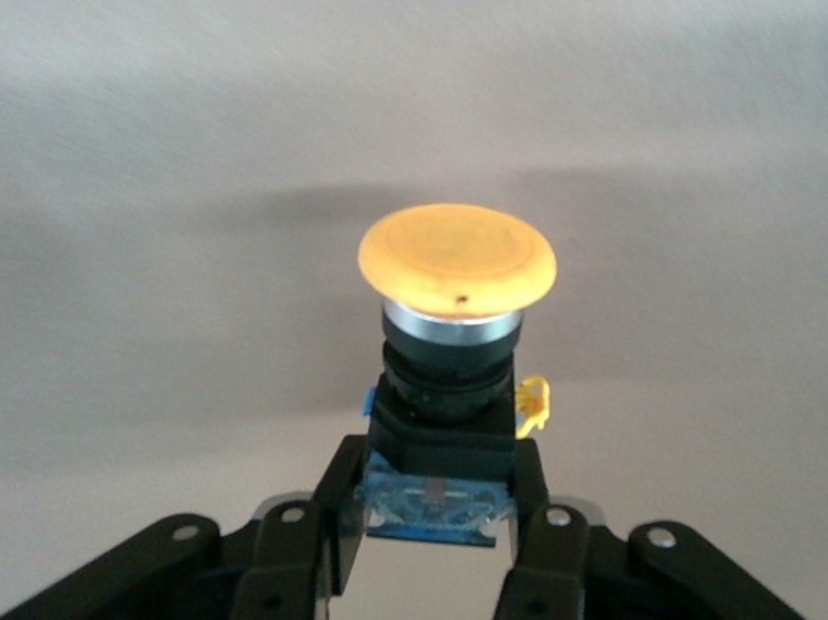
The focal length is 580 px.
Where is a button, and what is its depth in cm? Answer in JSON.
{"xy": [454, 313], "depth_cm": 10.2}
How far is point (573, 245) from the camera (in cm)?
20.8
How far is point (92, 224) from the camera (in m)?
0.203
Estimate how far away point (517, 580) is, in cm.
9.1
